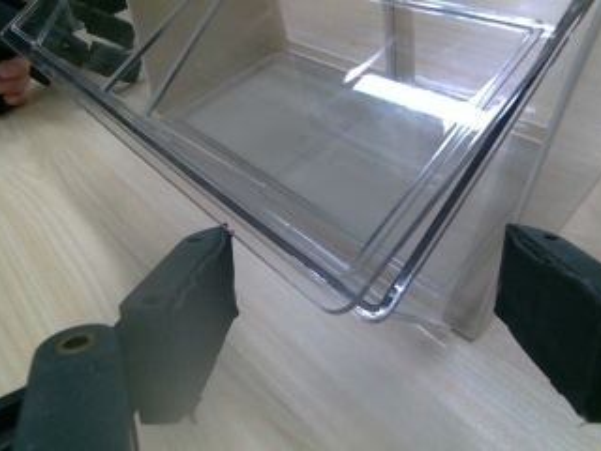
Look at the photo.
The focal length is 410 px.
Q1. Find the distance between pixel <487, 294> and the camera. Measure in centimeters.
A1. 14.9 centimeters.

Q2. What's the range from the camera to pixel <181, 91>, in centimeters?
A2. 31.3 centimeters.

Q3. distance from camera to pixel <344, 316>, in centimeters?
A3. 18.1 centimeters.

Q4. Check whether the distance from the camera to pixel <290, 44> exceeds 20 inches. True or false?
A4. False.

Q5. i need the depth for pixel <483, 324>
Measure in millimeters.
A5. 157 millimeters.

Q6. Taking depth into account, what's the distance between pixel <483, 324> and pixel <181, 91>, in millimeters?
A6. 265 millimeters.

